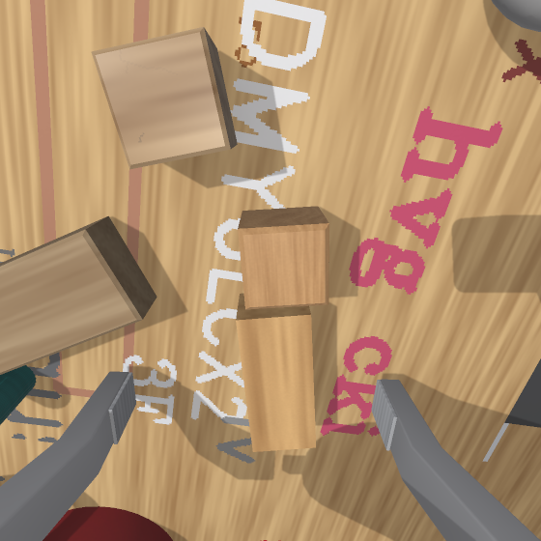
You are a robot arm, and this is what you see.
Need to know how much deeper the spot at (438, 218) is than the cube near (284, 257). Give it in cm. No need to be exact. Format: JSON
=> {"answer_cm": 2}
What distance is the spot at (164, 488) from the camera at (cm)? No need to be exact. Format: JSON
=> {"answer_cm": 16}
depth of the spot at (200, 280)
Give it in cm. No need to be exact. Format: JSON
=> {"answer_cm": 12}
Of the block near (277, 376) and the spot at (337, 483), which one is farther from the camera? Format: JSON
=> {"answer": "spot at (337, 483)"}
